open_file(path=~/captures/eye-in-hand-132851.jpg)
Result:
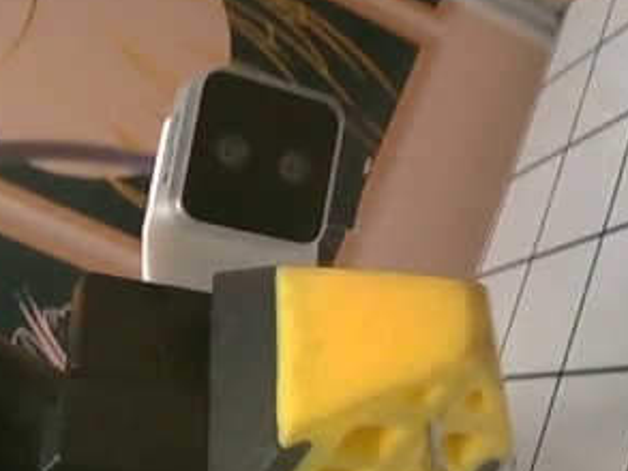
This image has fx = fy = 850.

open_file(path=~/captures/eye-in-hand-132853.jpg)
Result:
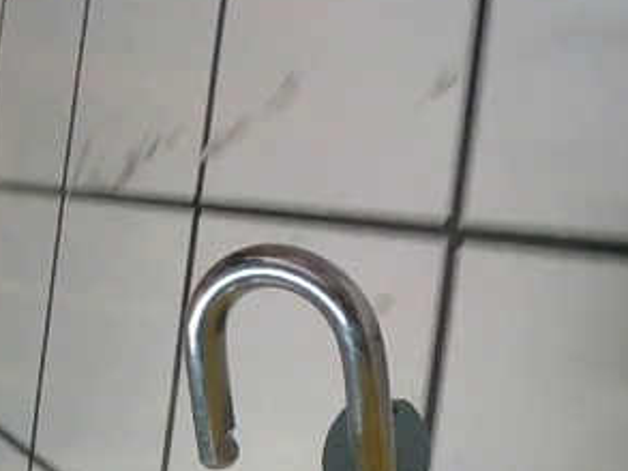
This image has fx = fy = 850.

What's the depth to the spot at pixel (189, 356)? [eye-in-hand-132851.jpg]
19.8 cm
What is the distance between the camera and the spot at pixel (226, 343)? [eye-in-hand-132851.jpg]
17.2 cm
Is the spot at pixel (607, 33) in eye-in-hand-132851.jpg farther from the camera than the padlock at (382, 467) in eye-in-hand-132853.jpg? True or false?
True
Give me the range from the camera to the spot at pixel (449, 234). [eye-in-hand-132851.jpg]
82.7 cm
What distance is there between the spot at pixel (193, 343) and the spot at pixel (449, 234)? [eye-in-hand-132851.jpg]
64.8 cm
